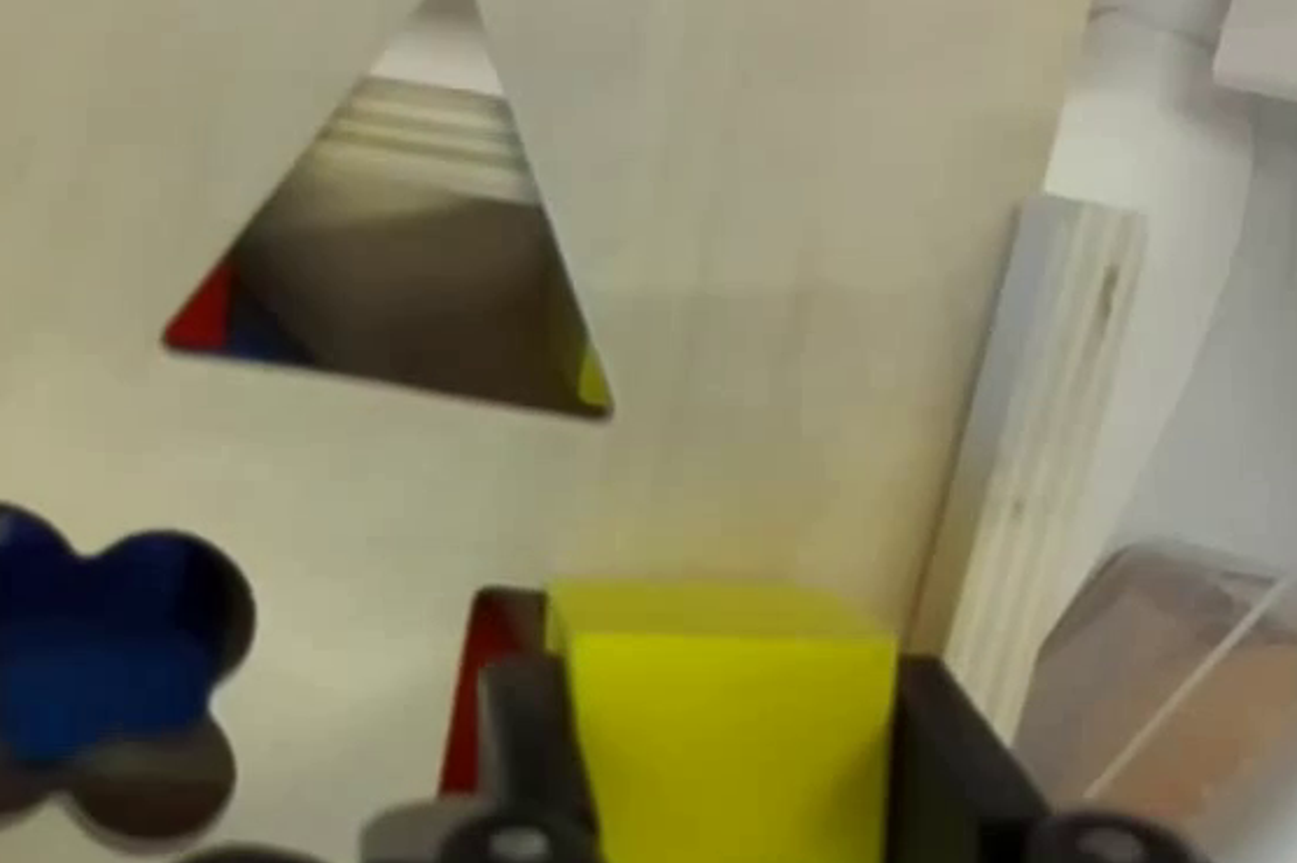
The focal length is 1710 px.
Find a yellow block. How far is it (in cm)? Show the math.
Location: (733, 784)
Endpoints: (585, 766), (888, 774)
Size in pixels = sqrt((888 - 585)^2 + (774 - 766)^2) = 303 px
Actual size: about 2.7 cm
Distance = focal length * actual size / size in pixels = 1710 * 2.7 / 303 = 15.2 cm
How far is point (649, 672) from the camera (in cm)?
14.9
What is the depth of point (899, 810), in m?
0.158
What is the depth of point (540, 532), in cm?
18.3
